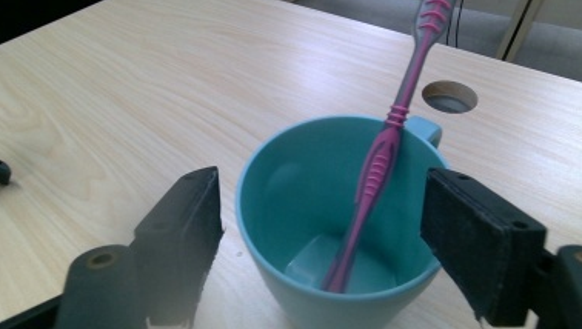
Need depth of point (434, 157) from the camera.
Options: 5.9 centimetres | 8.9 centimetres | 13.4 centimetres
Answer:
13.4 centimetres
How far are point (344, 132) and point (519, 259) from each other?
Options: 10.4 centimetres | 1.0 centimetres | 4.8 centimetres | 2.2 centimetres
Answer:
10.4 centimetres
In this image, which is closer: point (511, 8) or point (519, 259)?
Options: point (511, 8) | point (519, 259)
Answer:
point (519, 259)
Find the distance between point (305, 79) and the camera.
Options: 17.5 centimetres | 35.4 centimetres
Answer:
35.4 centimetres
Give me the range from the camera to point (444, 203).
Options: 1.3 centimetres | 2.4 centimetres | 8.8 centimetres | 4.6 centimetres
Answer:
8.8 centimetres
